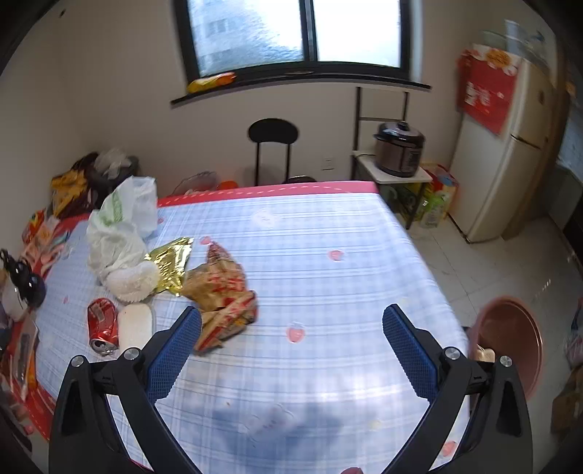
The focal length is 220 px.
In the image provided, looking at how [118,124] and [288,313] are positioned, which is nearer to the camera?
[288,313]

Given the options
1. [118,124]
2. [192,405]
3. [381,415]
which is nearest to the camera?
[381,415]

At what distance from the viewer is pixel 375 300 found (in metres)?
0.32

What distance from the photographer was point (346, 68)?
3.283 feet

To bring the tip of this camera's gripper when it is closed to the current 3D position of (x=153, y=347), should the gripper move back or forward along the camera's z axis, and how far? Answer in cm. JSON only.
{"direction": "back", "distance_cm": 5.9}

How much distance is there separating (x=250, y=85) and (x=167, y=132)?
0.54 meters

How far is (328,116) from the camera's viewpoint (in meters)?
1.14

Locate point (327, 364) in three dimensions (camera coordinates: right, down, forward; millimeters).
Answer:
(49, 162, 268)

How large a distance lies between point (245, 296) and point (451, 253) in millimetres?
1428

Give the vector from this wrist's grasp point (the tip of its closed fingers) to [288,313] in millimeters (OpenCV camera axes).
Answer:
(-5, 69, 197)

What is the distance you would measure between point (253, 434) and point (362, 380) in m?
0.16

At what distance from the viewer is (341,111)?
1.12 meters

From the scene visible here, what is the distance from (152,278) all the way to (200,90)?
106.0 cm

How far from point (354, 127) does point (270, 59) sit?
25.64 inches

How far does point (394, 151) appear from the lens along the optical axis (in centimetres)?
96.8

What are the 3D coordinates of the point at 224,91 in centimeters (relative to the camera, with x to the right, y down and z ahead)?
(-34.8, -79.5, 94.7)

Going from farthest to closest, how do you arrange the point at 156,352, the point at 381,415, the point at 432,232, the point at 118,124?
the point at 432,232, the point at 118,124, the point at 381,415, the point at 156,352

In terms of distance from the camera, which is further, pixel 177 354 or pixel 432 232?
pixel 432 232

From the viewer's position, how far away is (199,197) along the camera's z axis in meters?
0.56

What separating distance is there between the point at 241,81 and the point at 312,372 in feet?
4.18

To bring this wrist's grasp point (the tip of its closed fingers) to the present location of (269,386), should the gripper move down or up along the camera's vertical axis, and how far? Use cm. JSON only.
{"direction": "down", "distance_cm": 15.3}

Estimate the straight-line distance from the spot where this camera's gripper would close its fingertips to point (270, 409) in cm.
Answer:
20.6

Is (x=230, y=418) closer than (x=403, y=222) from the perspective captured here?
Yes

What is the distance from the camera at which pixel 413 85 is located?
3.229ft

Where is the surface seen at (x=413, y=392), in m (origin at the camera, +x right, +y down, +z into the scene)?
(0.161, 0.195, 0.213)

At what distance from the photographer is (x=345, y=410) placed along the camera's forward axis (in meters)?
0.22

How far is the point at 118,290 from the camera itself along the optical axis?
12.22 inches
